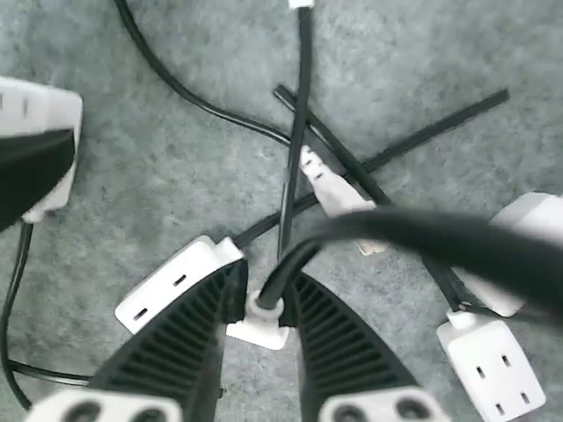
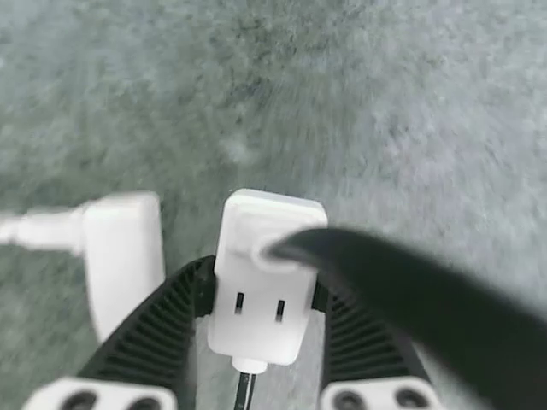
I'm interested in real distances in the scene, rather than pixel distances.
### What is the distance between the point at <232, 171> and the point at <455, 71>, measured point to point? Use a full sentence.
The Euclidean distance from the point at <232, 171> to the point at <455, 71> measures 4.3 inches.

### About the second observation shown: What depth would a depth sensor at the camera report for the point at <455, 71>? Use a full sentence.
The point at <455, 71> lies at roughly 6.7 inches from the camera.

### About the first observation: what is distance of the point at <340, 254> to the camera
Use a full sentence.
The camera sees the point at <340, 254> at a depth of 7.3 inches.

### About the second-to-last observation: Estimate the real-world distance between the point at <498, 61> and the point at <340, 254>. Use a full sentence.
Measured in 3D, the distance from the point at <498, 61> to the point at <340, 254> is 4.2 inches.

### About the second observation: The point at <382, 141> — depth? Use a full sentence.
The camera is separated from the point at <382, 141> by 6.7 inches.

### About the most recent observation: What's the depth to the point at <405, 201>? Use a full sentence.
The point at <405, 201> appears at a camera distance of 6.9 inches.

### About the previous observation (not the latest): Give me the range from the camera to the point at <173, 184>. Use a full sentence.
Looking through the camera, the point at <173, 184> is about 7.1 inches away.

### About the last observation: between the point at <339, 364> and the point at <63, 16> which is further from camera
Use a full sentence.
Of the point at <339, 364> and the point at <63, 16>, the one farther from the camera is the point at <63, 16>.

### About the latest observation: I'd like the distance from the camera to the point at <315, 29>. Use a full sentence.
From the lens, the point at <315, 29> is about 6.3 inches away.

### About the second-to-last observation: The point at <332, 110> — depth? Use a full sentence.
From where the picture was taken, the point at <332, 110> is about 6.7 inches away.

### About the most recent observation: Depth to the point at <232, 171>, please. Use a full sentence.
The camera sees the point at <232, 171> at a depth of 6.3 inches.

